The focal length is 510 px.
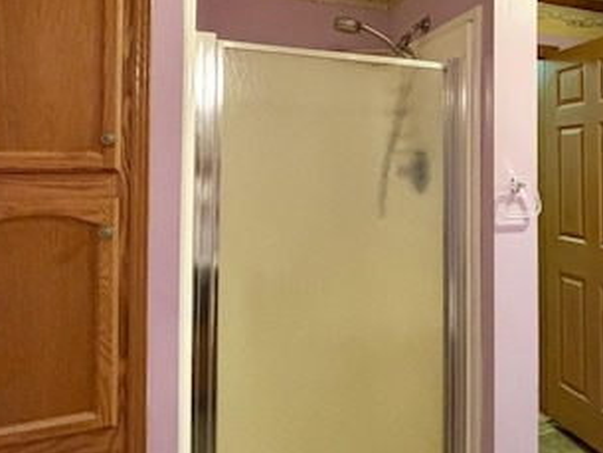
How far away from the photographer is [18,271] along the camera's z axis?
51.8 inches

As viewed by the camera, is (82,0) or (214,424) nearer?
(82,0)

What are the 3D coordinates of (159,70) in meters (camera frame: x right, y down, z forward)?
(-0.33, -0.39, 1.32)

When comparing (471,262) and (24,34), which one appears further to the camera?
(471,262)

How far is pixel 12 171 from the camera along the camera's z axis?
1278mm

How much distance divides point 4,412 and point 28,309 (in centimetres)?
22

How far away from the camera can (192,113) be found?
1428mm

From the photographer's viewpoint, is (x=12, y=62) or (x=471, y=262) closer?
(x=12, y=62)

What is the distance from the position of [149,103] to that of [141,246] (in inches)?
13.3

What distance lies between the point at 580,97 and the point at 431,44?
89 cm

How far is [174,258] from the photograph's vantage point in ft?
4.57

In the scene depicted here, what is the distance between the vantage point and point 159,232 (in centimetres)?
137

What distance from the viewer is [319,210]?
1585 mm

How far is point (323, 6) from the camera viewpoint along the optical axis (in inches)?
94.1

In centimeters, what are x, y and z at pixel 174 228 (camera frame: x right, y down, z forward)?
(-29, -1, 138)

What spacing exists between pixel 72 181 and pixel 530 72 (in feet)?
4.26

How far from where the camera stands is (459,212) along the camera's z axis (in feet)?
5.49

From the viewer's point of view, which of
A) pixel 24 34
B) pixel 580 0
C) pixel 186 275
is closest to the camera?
pixel 24 34

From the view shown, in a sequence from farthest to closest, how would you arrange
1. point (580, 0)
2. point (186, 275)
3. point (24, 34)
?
point (580, 0) > point (186, 275) > point (24, 34)

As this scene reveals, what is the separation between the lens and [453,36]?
170 cm

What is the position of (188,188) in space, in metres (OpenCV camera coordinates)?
(-0.27, -0.11, 1.44)

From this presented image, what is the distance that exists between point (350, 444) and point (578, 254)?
4.73ft

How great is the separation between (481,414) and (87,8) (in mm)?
1594
